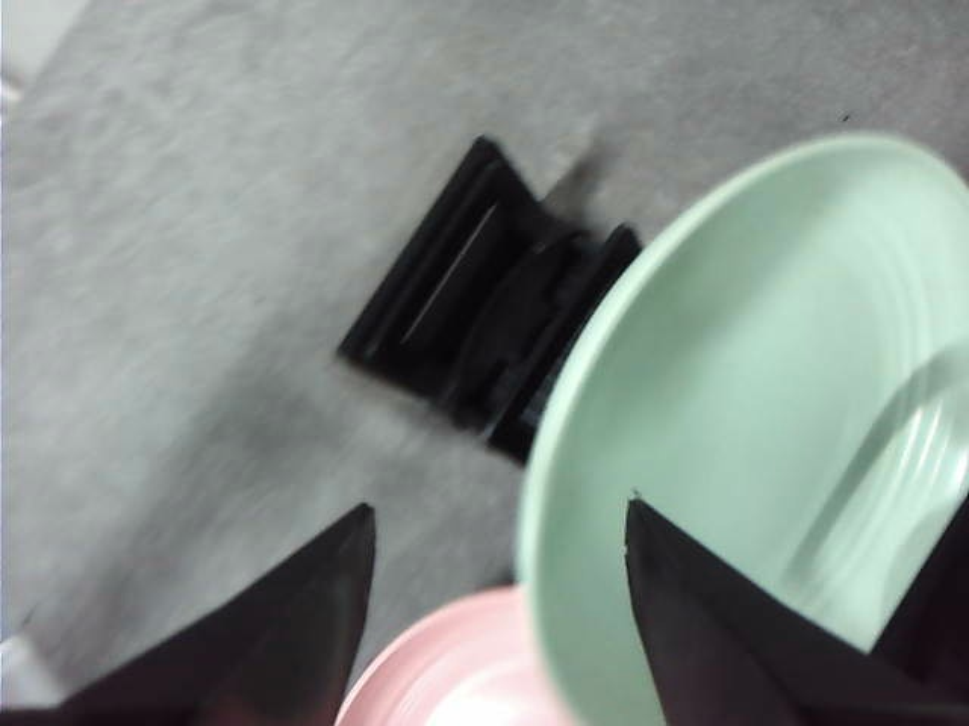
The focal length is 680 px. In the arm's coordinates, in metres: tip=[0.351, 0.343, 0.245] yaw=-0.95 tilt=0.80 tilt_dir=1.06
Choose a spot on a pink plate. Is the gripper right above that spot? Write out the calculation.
Pink plate: at (465, 669)
Going straight down, the gripper lands at: (682, 572)
Error right in the picture ≈ -0.101 m
Error up in the picture ≈ -0.043 m
Picture right, in the arm's axes = (cos(yaw), sin(yaw)) = (cos(-0.95), sin(-0.95)) = (0.582, -0.813)
Picture up, in the arm's axes = (-sin(yaw), cos(yaw)) = (0.813, 0.582)
Move = error right × picture right + error up × picture up = -0.101 × (0.582, -0.813) + (-0.043) × (0.813, 0.582) = (-0.094, 0.057) m
Goal = tip + move = (0.351, 0.343) + (-0.094, 0.057) = (0.257, 0.400) m
Length of the move = √((-0.094)² + 0.057²) = 0.110 m
Lined up (within 0.02 m)? 0.110 ≥ 0.02, so no
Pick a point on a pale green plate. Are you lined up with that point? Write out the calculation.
Pale green plate: at (765, 381)
Going straight down, the gripper lands at: (682, 572)
Error right in the picture ≈ 0.045 m
Error up in the picture ≈ 0.059 m
Picture right, in the arm's axes = (cos(yaw), sin(yaw)) = (cos(-0.95), sin(-0.95)) = (0.582, -0.813)
Picture up, in the arm's axes = (-sin(yaw), cos(yaw)) = (0.813, 0.582)
Move = error right × picture right + error up × picture up = 0.045 × (0.582, -0.813) + 0.059 × (0.813, 0.582) = (0.074, -0.002) m
Goal = tip + move = (0.351, 0.343) + (0.074, -0.002) = (0.425, 0.341) m
Length of the move = √(0.074² + (-0.002)²) = 0.074 m
Lined up (within 0.02 m)? 0.074 ≥ 0.02, so no
